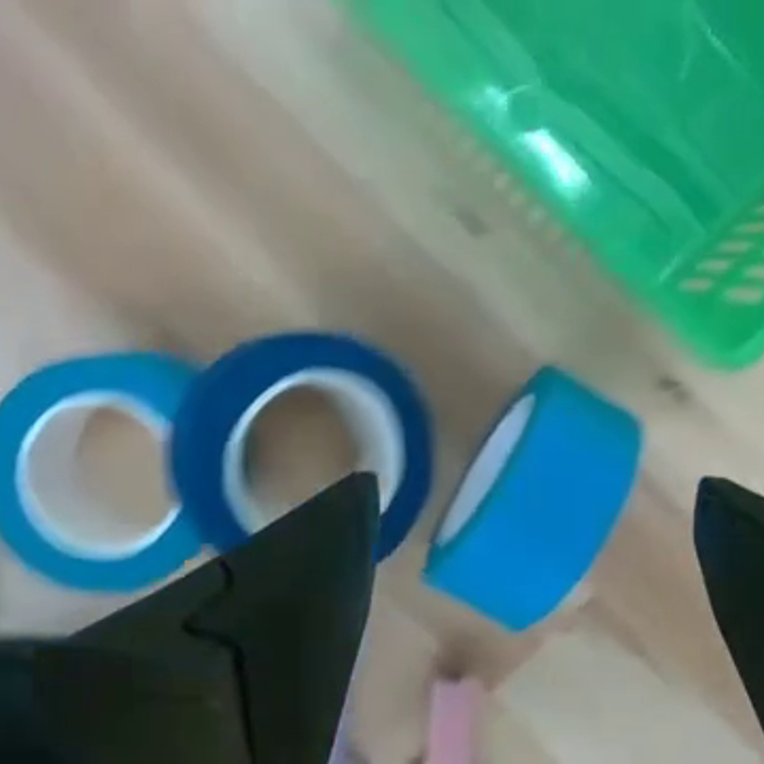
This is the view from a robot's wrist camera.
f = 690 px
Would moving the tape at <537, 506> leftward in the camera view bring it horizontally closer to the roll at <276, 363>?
Yes.
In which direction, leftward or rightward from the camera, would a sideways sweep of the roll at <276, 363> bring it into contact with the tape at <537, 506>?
Rightward.
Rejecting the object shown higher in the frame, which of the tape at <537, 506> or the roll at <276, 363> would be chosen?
The tape.
